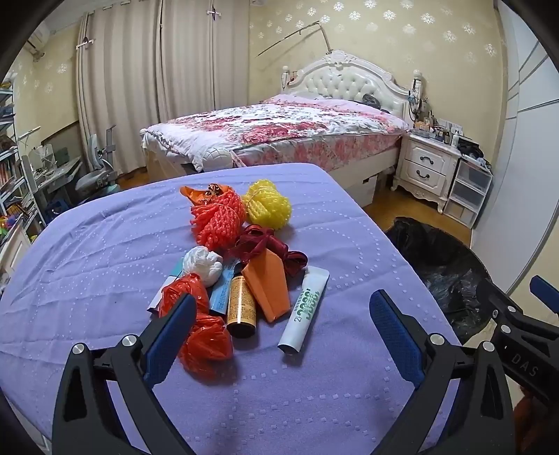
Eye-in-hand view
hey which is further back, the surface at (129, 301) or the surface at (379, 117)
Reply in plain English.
Between the surface at (129, 301) and the surface at (379, 117), the greater distance from the camera belongs to the surface at (379, 117).
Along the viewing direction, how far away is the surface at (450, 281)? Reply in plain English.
The surface at (450, 281) lies at roughly 36.0 cm from the camera.
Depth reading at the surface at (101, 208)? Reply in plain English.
In camera coordinates, the surface at (101, 208) has a depth of 33.9 cm.
